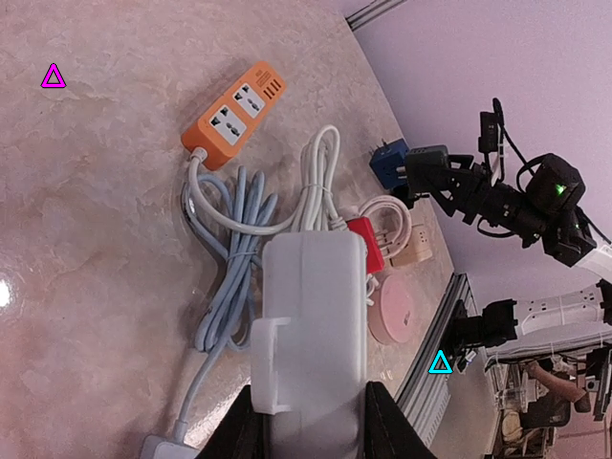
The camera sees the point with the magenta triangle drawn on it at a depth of 8 inches.
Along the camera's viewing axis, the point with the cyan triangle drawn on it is 24 inches out.
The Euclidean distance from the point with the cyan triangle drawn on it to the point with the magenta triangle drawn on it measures 29 inches.
